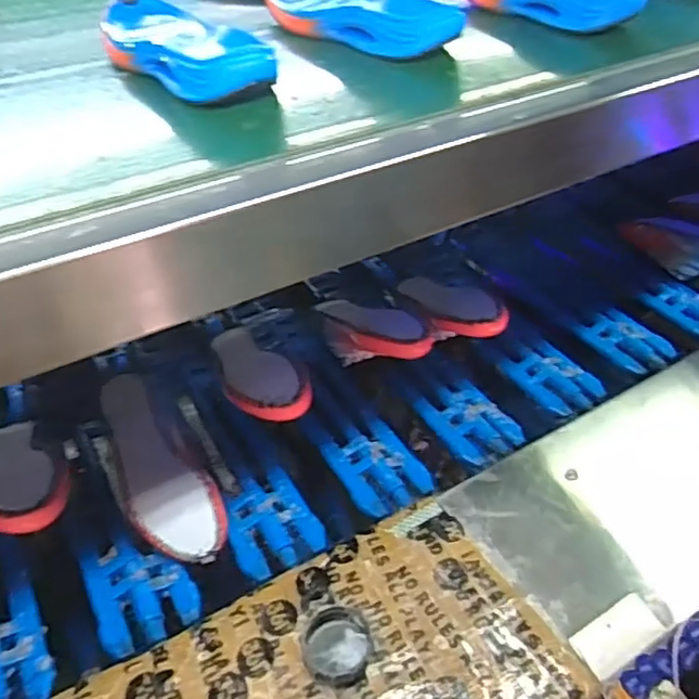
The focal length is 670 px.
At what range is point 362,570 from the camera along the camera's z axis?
0.661 m

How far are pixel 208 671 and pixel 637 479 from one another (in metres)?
0.847

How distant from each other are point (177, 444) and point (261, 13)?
1.631 ft

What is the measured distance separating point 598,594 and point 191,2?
779 mm

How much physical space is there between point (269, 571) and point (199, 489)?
114 millimetres

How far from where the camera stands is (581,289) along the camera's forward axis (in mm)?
1069

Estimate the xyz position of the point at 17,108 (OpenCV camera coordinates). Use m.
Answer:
(-0.283, -0.207, 0.587)

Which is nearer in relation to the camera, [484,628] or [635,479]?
[484,628]

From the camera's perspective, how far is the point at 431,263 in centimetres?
106.3

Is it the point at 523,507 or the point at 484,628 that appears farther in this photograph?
the point at 523,507

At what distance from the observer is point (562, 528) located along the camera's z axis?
2.274ft

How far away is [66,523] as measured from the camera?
0.760m

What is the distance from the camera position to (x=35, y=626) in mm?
681

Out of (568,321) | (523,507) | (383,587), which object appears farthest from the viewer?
(568,321)

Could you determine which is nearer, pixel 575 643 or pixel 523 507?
pixel 575 643

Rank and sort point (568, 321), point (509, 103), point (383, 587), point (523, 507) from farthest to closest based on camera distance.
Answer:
1. point (568, 321)
2. point (523, 507)
3. point (383, 587)
4. point (509, 103)

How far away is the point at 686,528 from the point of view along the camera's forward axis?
3.808 ft

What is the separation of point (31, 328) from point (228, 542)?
12.16 inches

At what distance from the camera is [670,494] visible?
1151 mm

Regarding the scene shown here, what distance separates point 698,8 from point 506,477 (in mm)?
677

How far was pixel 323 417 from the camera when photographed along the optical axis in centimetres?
86.9

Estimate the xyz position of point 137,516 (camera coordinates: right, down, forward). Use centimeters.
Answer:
(-22.0, 17.4, 72.7)

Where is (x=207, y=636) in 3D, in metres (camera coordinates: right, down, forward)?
(-0.124, 0.256, 0.619)
